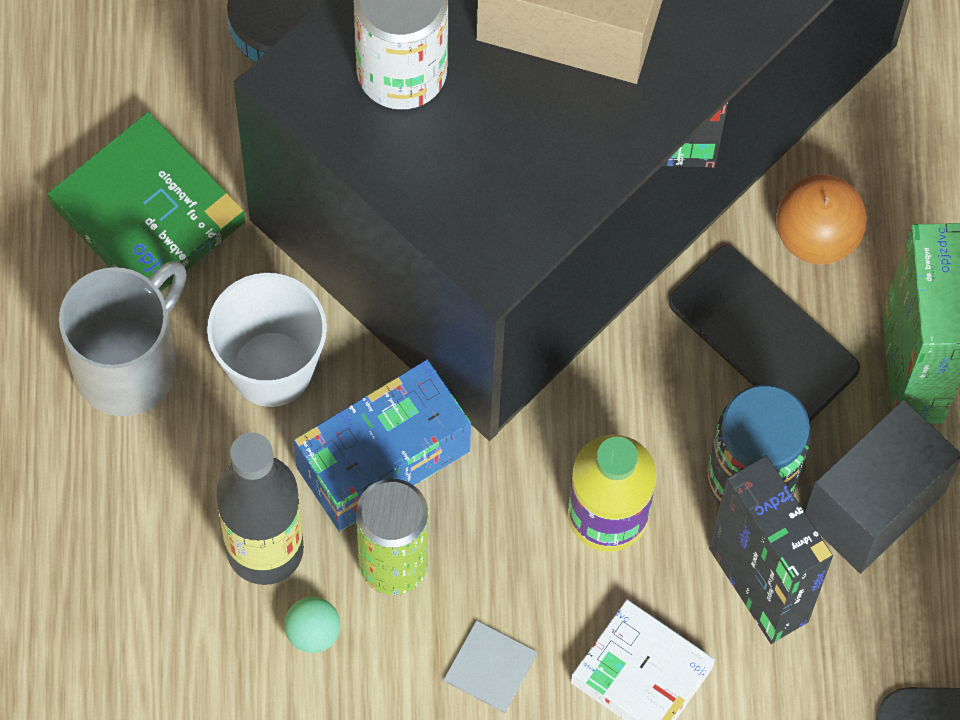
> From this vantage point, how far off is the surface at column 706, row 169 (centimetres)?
287 cm
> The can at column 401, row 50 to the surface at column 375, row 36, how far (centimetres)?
2 cm
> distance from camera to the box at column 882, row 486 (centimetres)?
269 cm
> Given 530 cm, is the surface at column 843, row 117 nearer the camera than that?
yep
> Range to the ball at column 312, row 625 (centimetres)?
270 cm
